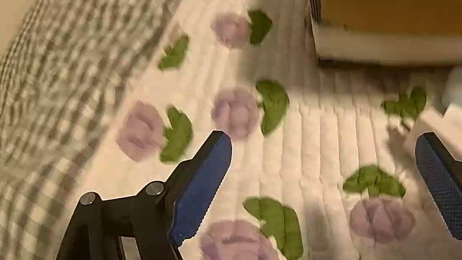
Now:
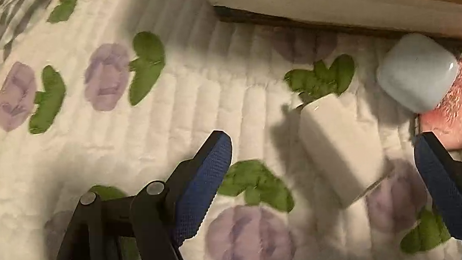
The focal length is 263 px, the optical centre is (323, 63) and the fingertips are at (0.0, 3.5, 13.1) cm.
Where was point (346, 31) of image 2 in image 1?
[416, 67]
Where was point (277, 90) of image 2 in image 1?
[378, 115]
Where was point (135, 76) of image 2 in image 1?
[263, 113]
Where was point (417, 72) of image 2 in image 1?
out of view
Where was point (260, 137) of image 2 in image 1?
[373, 149]
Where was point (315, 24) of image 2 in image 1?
[397, 65]
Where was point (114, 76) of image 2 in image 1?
[243, 113]
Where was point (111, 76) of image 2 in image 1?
[240, 113]
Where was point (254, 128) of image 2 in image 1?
[367, 143]
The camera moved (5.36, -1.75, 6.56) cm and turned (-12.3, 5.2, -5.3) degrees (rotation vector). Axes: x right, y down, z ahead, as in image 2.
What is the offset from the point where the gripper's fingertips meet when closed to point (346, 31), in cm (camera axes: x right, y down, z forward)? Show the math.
Match in image 1: (416, 67)
Lens distortion: too large to triangulate
Depth ~ 18.3 cm
Right of the camera = (x - centre x) * depth / focal length = (346 - 323) * 18.3 / 263 = 1.6 cm
Down from the camera = (y - centre y) * depth / focal length = (31 - 63) * 18.3 / 263 = -2.2 cm
Offset = (right, down, depth) - fingertips = (1.6, -2.2, 18.3) - (0.0, 3.5, 13.1) = (1.6, -5.7, 5.2) cm
Is that point where the fingertips would close? no
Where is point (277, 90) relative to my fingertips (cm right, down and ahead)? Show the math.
Match in image 1: (378, 115)
Lens distortion: small
Without the rotation = (378, 115) rotated by (12.3, -5.2, 5.3) degrees = (350, 61)
Parallax in x = 350 - 277 = 73 px
Pixels from centre = 350 - 323 = 27 px
Depth = (focal length * move right - pixels from centre * move ahead) / parallax = (263 * 5.36 - 27 * 6.56) / 73 = (1409.68 - 177.12) / 73 = 1232.56 / 73 = 16.9 cm
Right of the camera = (x - centre x) * depth / focal length = (277 - 323) * 16.9 / 263 = -3.0 cm
Down from the camera = (y - centre y) * depth / focal length = (90 - 63) * 16.9 / 263 = 1.7 cm
Offset = (right, down, depth) - fingertips = (-3.0, 1.7, 16.9) - (0.0, 3.5, 13.1) = (-3.0, -1.8, 3.8) cm
Is that point where the fingertips would close? no
